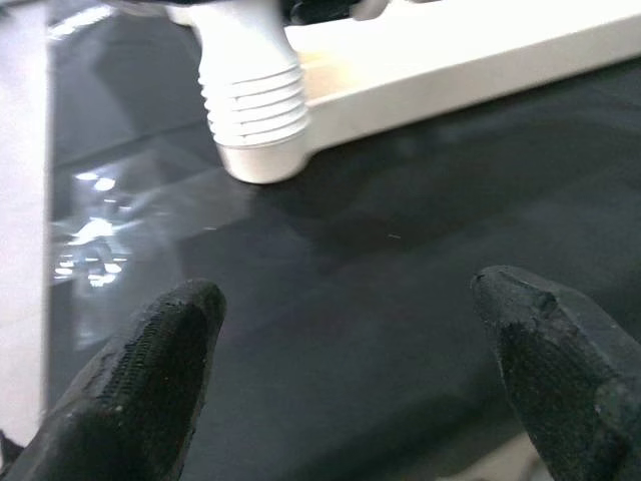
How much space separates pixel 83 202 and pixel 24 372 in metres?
0.110

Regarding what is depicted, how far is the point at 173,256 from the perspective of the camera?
220 mm

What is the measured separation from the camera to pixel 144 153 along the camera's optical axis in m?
0.282

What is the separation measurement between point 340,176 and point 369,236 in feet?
0.161

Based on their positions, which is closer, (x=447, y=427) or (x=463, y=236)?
(x=447, y=427)

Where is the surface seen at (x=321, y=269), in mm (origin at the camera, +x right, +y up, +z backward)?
(-1, -13, -210)

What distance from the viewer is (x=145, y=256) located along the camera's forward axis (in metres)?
0.222

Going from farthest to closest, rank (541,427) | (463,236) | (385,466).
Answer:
(463,236)
(385,466)
(541,427)

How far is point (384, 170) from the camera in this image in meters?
0.253

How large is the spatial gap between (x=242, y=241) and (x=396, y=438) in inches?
4.88

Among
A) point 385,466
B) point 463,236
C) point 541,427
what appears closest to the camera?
point 541,427

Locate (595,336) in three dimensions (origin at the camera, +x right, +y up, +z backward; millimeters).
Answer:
(43, -15, -63)

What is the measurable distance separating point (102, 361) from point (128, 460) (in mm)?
15

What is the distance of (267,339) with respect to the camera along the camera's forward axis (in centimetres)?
18.5

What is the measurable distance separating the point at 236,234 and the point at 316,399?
0.101 meters

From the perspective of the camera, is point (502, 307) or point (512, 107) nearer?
point (502, 307)

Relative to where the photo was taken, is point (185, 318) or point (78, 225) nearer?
point (185, 318)

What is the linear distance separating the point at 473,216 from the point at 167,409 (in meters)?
0.198

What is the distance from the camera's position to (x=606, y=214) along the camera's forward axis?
0.735 feet

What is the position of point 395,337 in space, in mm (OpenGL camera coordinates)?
(33, -42, -184)

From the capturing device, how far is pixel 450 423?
0.534 feet

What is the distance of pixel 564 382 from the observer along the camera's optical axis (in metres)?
0.066

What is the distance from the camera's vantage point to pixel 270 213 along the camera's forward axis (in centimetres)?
23.5
